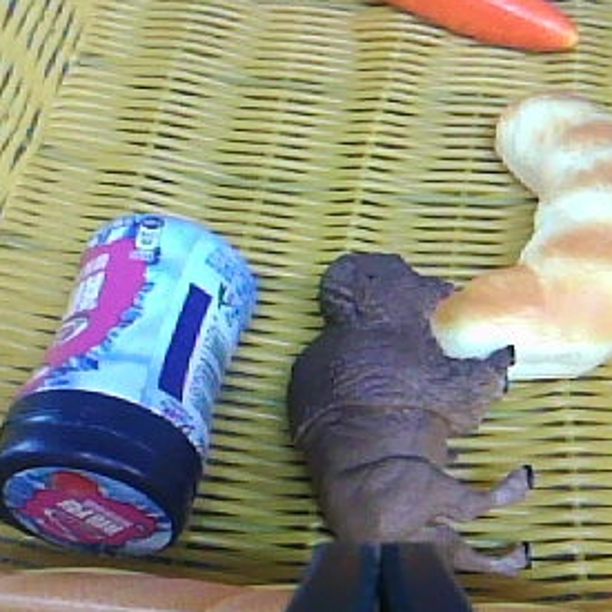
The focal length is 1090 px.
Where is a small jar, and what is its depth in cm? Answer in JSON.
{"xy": [94, 466], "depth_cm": 24.2}
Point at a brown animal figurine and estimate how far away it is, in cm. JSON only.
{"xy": [379, 399], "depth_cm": 28.2}
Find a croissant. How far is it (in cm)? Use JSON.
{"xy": [608, 261], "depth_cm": 30.4}
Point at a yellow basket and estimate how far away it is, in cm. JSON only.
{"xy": [50, 61], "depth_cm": 37.5}
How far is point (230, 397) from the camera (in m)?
0.310
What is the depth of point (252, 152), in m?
0.368
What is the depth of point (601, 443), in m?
0.308
